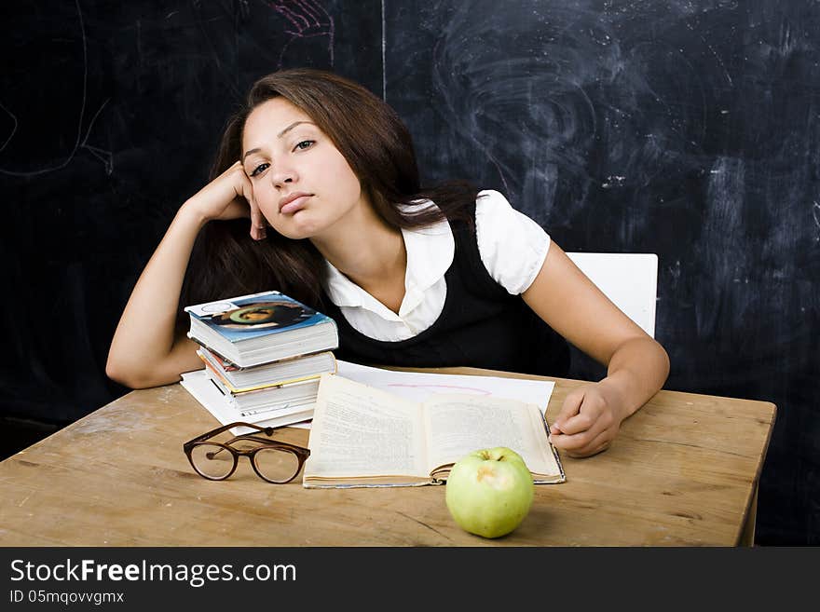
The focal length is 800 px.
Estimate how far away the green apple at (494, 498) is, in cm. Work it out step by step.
Edges: (489, 448), (489, 539)
Real size ≈ 9.8 cm
Size in pixels = 539 - 448 = 91 px
Distance from the camera = focal length * real size / size in pixels = 800 * 9.8 / 91 = 86.2 cm
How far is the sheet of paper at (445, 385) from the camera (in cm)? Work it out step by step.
Edges: (337, 374), (552, 395)
Real size ≈ 36.5 cm
Size in pixels = sqrt((552 - 337)^2 + (395 - 374)^2) = 216 px
Distance from the camera = focal length * real size / size in pixels = 800 * 36.5 / 216 = 135.2 cm
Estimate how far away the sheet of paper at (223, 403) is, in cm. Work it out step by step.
Edges: (180, 384), (313, 410)
Real size ≈ 21.8 cm
Size in pixels = sqrt((313 - 180)^2 + (410 - 384)^2) = 136 px
Distance from the camera = focal length * real size / size in pixels = 800 * 21.8 / 136 = 128.2 cm
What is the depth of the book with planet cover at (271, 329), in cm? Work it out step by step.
Edges: (196, 342), (330, 317)
Real size ≈ 21.2 cm
Size in pixels = sqrt((330 - 196)^2 + (342 - 317)^2) = 136 px
Distance from the camera = focal length * real size / size in pixels = 800 * 21.2 / 136 = 124.7 cm
